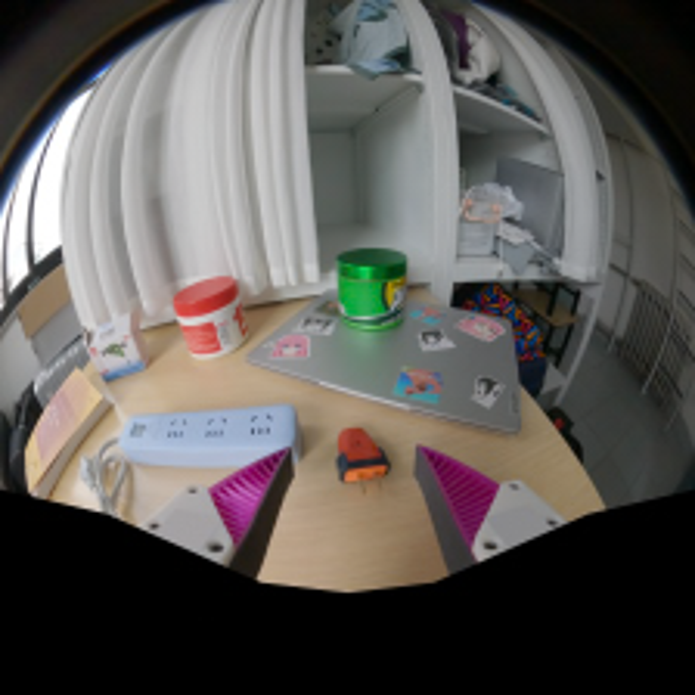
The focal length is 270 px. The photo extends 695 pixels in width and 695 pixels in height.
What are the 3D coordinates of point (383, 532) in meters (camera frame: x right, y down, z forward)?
(0.024, 0.127, 0.153)

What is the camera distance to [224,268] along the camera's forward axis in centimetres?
37.1

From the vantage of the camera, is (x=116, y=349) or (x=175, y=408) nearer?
(x=175, y=408)

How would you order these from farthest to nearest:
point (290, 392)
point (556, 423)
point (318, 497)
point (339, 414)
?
point (556, 423), point (290, 392), point (339, 414), point (318, 497)

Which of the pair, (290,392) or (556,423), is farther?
(556,423)

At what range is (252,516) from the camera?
0.08 m

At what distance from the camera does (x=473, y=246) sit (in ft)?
1.69

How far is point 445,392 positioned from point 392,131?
648 millimetres

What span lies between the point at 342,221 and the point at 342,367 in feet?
2.84

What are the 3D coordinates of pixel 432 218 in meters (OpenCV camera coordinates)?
(0.158, -0.239, 0.450)

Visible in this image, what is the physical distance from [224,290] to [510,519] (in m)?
0.35

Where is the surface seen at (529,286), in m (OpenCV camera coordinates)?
(1.082, -0.358, 1.331)

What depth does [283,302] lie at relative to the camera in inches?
18.22

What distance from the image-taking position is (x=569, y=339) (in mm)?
1116

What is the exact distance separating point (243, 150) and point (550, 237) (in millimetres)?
626

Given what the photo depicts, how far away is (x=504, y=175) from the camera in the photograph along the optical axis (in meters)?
0.53

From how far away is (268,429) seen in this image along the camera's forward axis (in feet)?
0.66

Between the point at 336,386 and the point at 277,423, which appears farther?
the point at 336,386

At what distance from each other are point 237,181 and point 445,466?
0.39 m

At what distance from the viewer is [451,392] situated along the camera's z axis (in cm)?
24.5

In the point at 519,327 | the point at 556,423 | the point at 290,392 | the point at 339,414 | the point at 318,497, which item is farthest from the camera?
the point at 556,423

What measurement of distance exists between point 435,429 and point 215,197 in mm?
386

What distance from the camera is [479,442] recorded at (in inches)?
8.26
